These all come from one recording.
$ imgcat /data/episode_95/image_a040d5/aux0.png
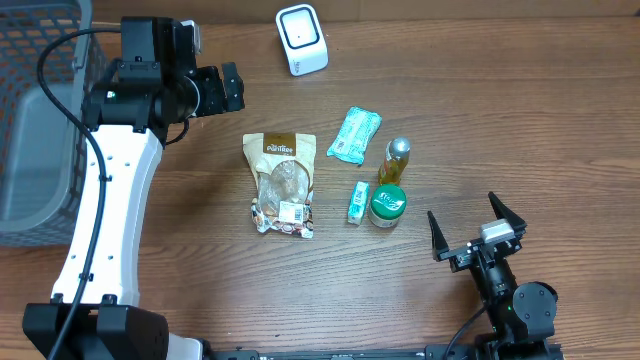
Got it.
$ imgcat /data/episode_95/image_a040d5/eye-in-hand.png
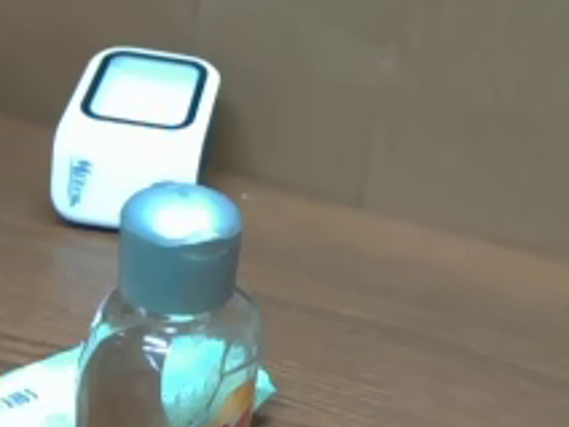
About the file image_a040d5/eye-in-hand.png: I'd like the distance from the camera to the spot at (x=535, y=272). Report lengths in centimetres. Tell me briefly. Depth: 58.6 cm.
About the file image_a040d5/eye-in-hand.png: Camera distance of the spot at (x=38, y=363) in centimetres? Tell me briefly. 39.6 cm, roughly.
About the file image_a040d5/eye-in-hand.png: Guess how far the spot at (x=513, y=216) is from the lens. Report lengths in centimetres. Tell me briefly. Looks like 61.9 cm.
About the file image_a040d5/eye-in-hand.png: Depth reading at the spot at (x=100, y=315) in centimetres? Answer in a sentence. The depth is 23.8 cm.
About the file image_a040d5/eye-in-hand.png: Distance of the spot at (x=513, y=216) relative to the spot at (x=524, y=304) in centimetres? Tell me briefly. About 9.5 cm.
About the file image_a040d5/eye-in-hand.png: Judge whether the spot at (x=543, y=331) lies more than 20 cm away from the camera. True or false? true
